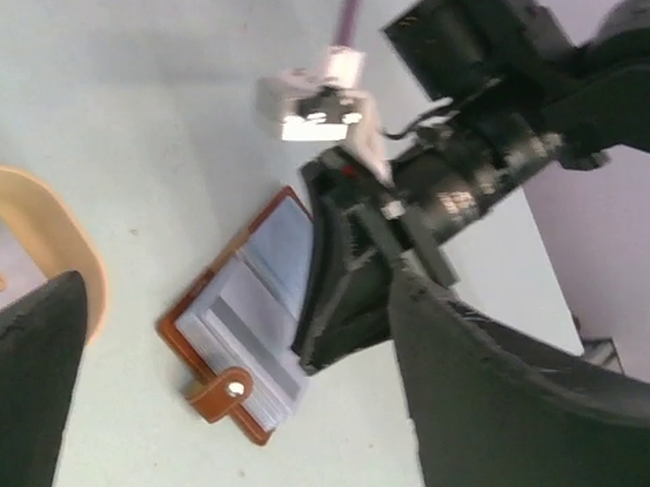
Question: Compute the lateral displacement of the brown leather at (222, 392) from the center of the fingertips. I need it in centimetres.
Answer: Left 1.1 centimetres.

Question: What's the approach distance from the fingertips to the brown leather at (222, 392)?
a. 5.8 centimetres
b. 2.6 centimetres
c. 27.8 centimetres
d. 12.6 centimetres
Answer: a.

